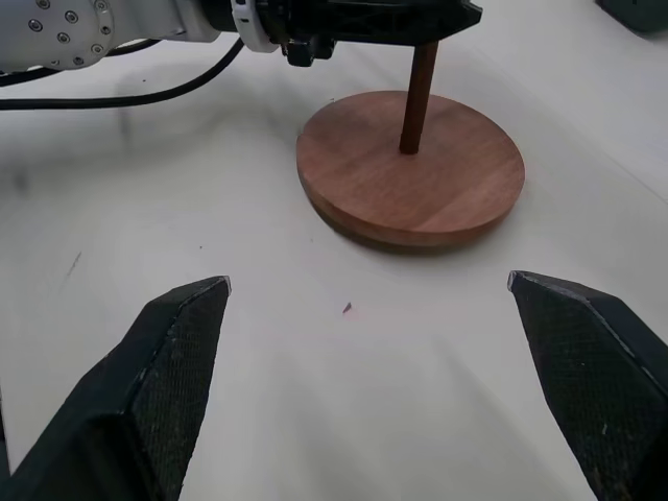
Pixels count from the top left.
Query: Is the distance from the camera to the spot at pixel (339,122) greater than the distance to the spot at pixel (658,422)?
A: No
B: Yes
Result: B
Query: In the actual world, the spot at pixel (64,321) is how far from the spot at pixel (273,399)?
A: 23.7 centimeters
B: 11.4 centimeters
Result: B
Query: How far off is the spot at pixel (57,180) from the spot at pixel (245,208)?
A: 11.9 centimeters
B: 69.2 centimeters
C: 21.4 centimeters
D: 38.5 centimeters
Result: A
